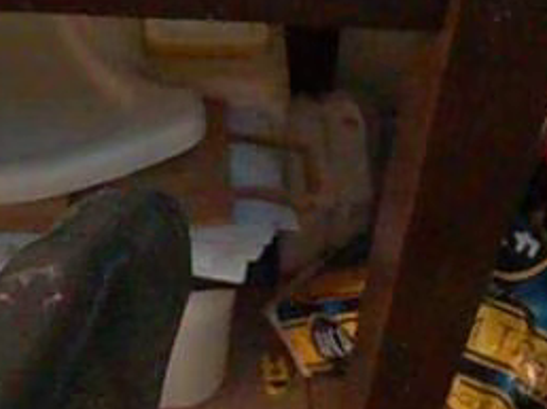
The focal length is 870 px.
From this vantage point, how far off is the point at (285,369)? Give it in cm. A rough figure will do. It's about 96 cm away.
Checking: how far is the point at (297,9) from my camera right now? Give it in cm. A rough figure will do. The point at (297,9) sits about 37 cm away.
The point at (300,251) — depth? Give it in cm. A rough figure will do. It's about 93 cm away.
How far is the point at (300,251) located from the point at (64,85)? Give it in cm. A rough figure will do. Approximately 29 cm.
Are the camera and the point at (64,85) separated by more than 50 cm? Yes
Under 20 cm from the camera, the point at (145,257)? Yes
